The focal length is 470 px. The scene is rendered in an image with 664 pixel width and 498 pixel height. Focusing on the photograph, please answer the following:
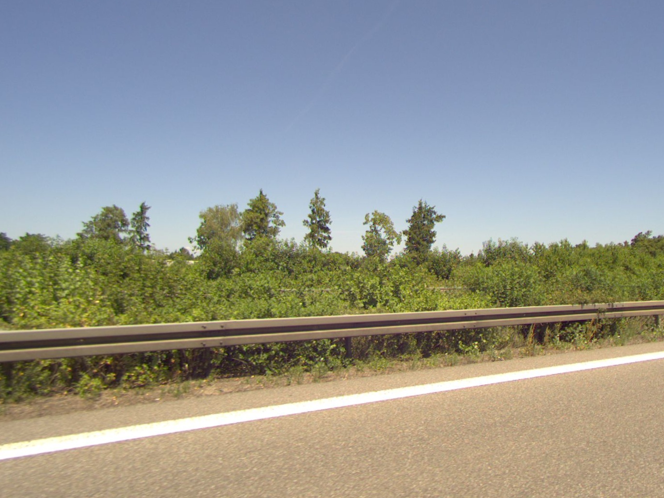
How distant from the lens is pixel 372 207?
62758 mm

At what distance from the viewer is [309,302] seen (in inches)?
301

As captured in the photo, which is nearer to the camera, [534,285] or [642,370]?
[642,370]

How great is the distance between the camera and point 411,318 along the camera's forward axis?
23.2ft

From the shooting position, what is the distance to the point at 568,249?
4446 centimetres

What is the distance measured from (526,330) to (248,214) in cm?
5728

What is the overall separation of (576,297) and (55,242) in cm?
2980

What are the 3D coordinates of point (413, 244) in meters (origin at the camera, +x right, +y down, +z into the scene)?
(10.08, -0.55, 57.53)

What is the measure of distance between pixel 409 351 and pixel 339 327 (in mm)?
1460

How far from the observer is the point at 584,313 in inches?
344

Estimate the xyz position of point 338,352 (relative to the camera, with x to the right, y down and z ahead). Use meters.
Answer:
(0.11, 1.46, 6.95)

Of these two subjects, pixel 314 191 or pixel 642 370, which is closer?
pixel 642 370

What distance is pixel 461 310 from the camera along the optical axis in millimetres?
7409

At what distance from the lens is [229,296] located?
7.20 metres

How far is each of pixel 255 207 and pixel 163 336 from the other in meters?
60.8

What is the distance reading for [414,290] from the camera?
8.44 metres

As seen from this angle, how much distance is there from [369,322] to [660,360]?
4.54 m

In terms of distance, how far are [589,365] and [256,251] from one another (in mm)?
30020

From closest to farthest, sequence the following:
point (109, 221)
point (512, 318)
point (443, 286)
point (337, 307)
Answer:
point (337, 307)
point (512, 318)
point (443, 286)
point (109, 221)

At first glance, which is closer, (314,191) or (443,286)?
(443,286)

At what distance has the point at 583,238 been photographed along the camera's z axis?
4754 cm

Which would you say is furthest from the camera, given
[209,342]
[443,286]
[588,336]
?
[443,286]

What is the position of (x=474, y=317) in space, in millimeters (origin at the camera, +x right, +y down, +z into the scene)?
(2357, 1079, 7618)
